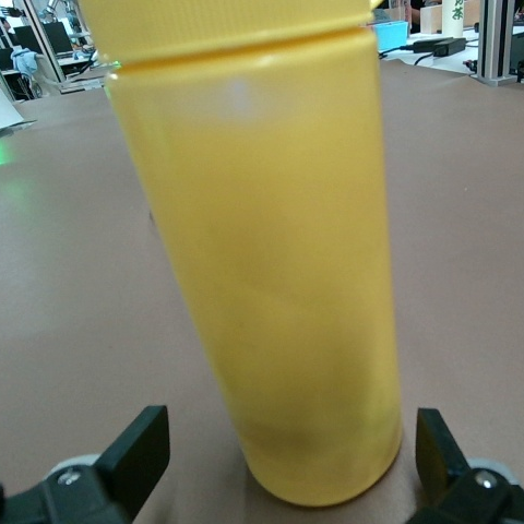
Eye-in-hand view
> Where along the depth axis is the upright yellow squeeze bottle @ 268,273, counting from the camera?
98 millimeters
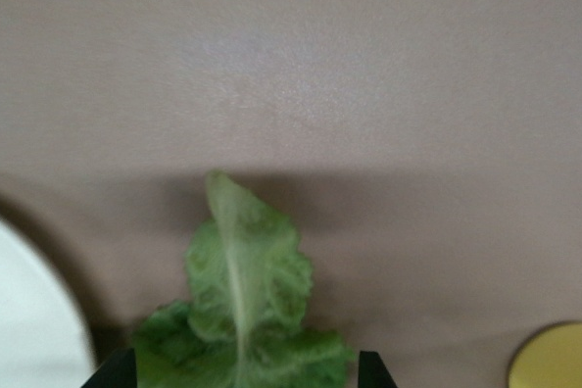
> Where along the depth axis is the leaf @ 244,359, counting from the camera?
176 millimeters
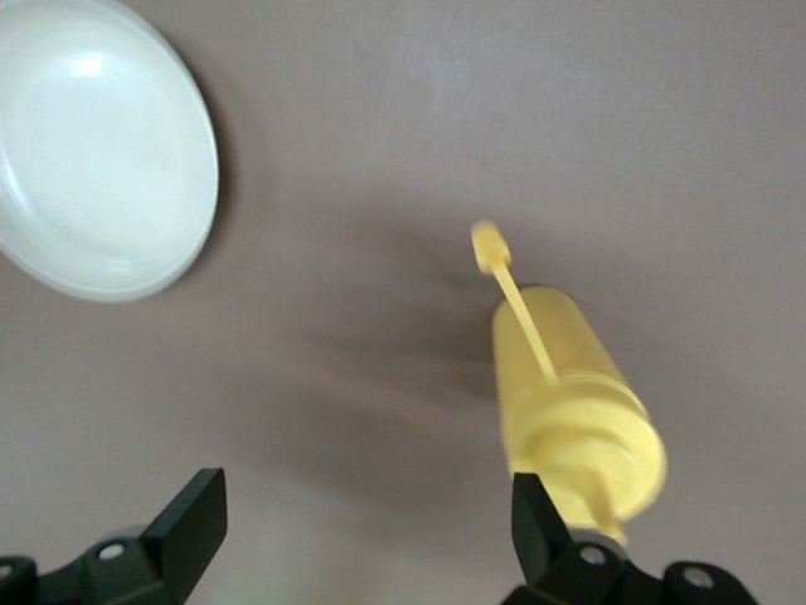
> Where along the depth axis is the yellow bottle @ 573,415, counting from the camera?
184 millimeters
